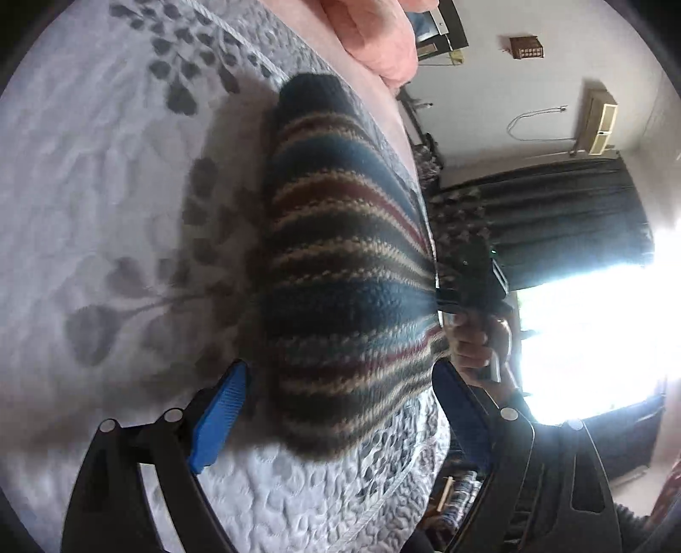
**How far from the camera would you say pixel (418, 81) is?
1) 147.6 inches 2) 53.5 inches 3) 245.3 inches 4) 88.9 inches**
2

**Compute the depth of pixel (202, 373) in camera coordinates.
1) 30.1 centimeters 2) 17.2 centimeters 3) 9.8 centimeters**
3

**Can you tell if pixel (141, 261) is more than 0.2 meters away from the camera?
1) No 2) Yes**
1

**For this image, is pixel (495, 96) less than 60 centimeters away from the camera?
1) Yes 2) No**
2

